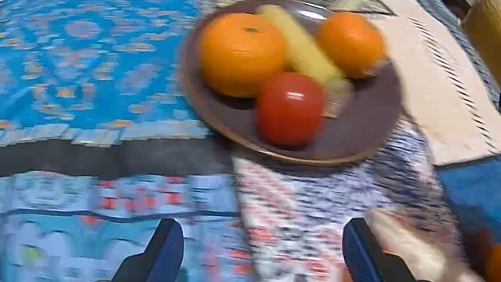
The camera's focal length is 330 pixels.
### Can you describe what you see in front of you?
A dark plate of fruit and a red tomato-like item sits on colorful patterned cloth, with two dark gripper fingers at the bottom edge and something pale and orange at the lower right.

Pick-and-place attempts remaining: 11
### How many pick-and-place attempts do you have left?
11 attempts

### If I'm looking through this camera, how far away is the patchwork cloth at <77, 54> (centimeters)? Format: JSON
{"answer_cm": 23.7}

